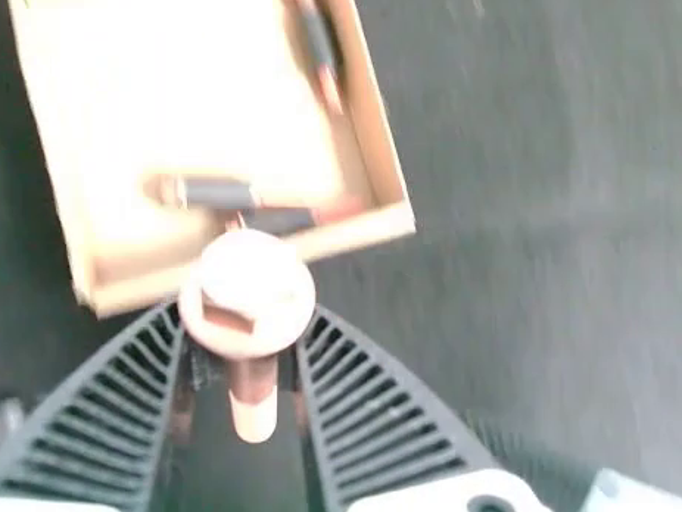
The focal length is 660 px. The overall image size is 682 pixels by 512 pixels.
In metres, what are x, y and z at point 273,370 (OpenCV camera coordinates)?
(-0.012, 0.020, 0.117)

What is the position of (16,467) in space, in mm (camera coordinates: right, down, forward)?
(-40, 26, 83)

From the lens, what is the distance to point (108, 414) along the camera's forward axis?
0.095 meters

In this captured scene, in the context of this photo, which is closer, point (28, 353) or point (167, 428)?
point (167, 428)

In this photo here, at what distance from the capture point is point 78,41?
0.335 metres

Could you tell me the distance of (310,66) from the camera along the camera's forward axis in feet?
1.185

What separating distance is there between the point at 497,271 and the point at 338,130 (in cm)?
11.3

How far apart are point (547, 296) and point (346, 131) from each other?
0.138 meters

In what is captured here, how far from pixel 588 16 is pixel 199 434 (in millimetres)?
333

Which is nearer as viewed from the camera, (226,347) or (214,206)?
(226,347)

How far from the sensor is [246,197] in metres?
0.328

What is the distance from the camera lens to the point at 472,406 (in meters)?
0.338

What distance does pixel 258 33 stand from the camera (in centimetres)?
35.8

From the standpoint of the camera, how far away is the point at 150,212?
325 mm

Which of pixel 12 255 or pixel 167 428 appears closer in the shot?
pixel 167 428

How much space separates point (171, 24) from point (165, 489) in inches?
12.19

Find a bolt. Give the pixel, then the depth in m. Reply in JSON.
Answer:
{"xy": [245, 309], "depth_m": 0.102}

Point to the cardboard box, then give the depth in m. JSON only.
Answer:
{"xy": [142, 61], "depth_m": 0.341}

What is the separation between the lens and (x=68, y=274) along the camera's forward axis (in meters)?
0.313
